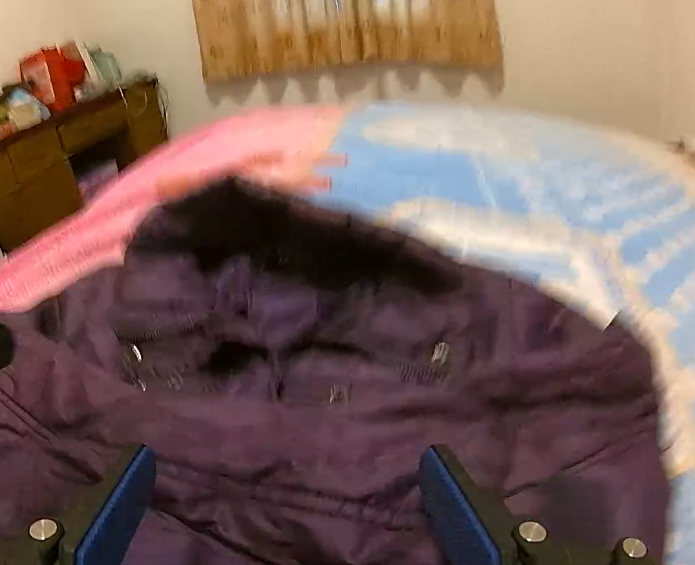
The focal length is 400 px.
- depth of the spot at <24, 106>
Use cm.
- 119.3 cm
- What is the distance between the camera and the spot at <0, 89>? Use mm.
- 1244 mm
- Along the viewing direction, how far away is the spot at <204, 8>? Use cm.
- 155.7 cm
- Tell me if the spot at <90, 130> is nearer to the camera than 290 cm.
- yes
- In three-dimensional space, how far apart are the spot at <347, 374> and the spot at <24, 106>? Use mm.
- 1884 mm
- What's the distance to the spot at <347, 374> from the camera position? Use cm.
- 22.3 cm
